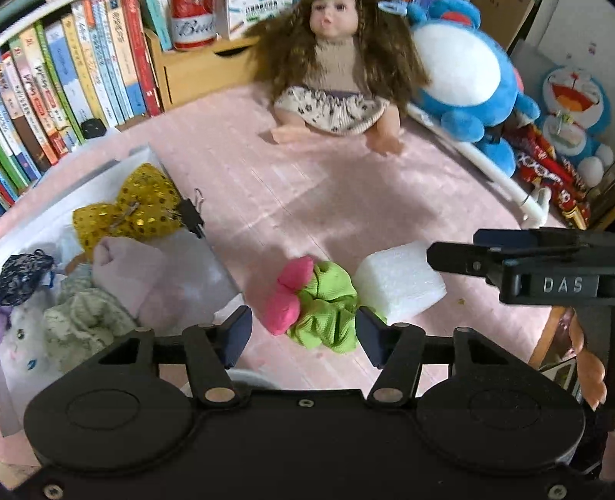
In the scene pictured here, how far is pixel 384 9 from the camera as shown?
26.9 cm

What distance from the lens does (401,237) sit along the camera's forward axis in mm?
298

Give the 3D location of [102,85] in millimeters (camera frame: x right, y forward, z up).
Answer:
(-303, 297, 233)

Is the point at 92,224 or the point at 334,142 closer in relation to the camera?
the point at 92,224

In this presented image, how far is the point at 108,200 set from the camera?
273 millimetres

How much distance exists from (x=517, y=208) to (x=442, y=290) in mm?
271

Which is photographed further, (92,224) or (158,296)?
(92,224)

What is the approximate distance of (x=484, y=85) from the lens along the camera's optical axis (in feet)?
0.936

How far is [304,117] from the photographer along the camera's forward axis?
347 millimetres

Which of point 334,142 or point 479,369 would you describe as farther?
point 334,142

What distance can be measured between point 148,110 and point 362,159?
333mm

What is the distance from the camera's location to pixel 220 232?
0.275 m

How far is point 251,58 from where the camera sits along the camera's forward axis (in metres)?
0.398

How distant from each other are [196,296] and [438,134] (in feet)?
1.247

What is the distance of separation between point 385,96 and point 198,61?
0.278 metres

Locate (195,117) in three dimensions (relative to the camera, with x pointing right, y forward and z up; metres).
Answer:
(-0.160, 0.368, 0.181)

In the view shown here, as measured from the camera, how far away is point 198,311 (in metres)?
0.226

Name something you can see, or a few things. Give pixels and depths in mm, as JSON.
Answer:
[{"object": "pink cloth", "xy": [346, 200], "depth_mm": 314}]
